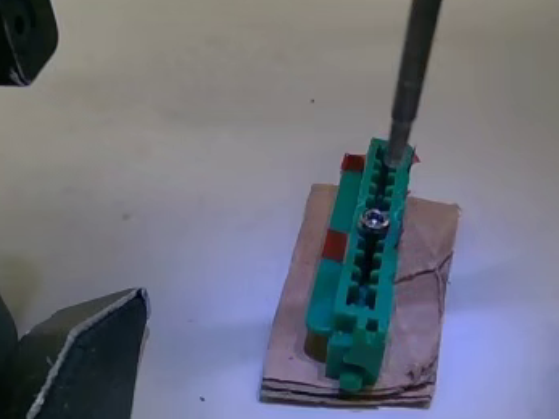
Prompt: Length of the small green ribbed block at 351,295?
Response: 1.5 inches.

